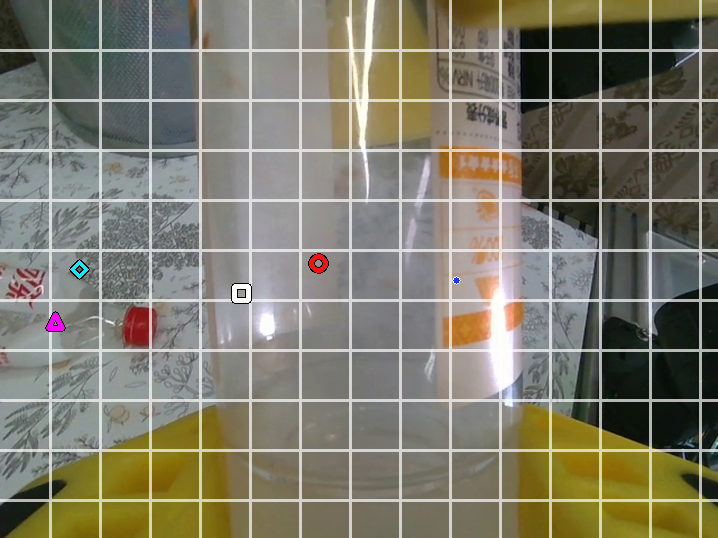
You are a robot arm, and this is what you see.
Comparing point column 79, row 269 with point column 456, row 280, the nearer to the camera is point column 456, row 280.
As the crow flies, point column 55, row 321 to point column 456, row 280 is 32 cm.
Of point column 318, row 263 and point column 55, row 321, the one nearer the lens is point column 318, row 263.
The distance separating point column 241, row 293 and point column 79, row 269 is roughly 36 cm.
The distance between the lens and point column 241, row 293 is 8 cm.
